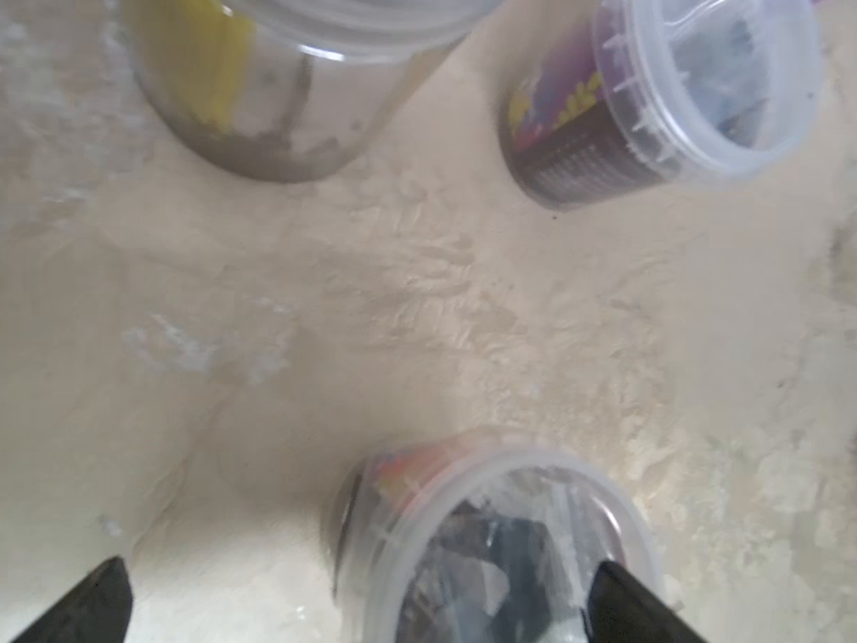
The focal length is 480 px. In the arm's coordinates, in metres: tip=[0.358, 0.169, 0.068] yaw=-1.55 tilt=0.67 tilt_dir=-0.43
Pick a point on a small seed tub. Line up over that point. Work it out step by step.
Small seed tub: pixel (492, 591)
Spot straight below the gripper: (364, 600)
Gap right in the picture ~ 0.027 m
Gap up in the picture ~ 0.000 m
Picture right, in the arm's axes = (cos(yaw), sin(yaw)) = (cos(-1.55), sin(-1.55)) = (0.021, -1.000)
Picture up, in the arm's axes = (-sin(yaw), cos(yaw)) = (1.000, 0.021)
Move = gap right * picture right + gap up * picture up = 0.027 * (0.021, -1.000) + 0.000 * (1.000, 0.021) = (0.001, -0.027) m
Goal = tip + move = (0.358, 0.169) + (0.001, -0.027) = (0.359, 0.142) m
Distance to move = sqrt(0.001**2 + (-0.027)**2) = 0.027 m
Lined up before the move (within 0.02 m)? 0.027 >= 0.02, so no
